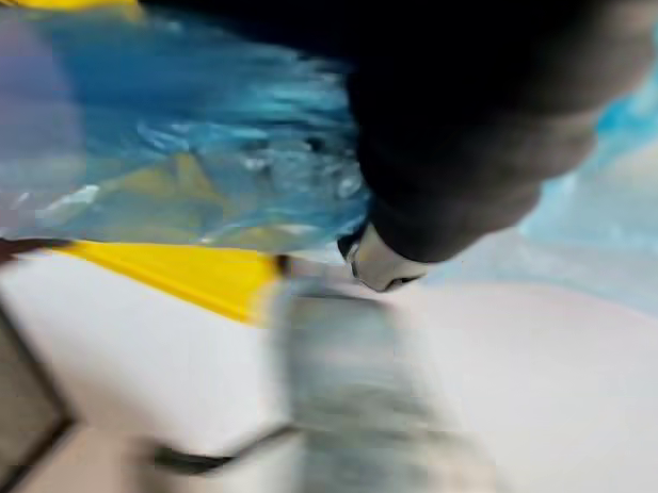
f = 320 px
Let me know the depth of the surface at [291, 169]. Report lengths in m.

0.094 m

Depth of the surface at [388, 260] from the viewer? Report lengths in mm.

97 mm

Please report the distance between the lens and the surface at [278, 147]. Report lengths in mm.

91 mm

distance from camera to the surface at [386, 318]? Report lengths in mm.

163 mm

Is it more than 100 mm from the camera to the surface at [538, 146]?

no

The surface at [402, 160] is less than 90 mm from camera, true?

yes

